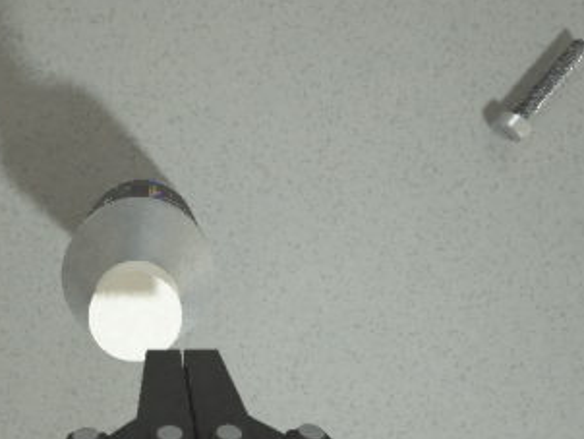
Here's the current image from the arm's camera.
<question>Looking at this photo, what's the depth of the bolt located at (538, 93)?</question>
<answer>~31.4cm</answer>
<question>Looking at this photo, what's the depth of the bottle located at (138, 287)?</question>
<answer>~14.6cm</answer>
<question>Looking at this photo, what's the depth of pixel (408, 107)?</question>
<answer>~30.8cm</answer>
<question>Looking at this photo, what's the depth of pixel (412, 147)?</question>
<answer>~31.4cm</answer>
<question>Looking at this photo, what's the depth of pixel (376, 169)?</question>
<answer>~31.0cm</answer>
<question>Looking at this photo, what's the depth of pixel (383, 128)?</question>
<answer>~30.6cm</answer>
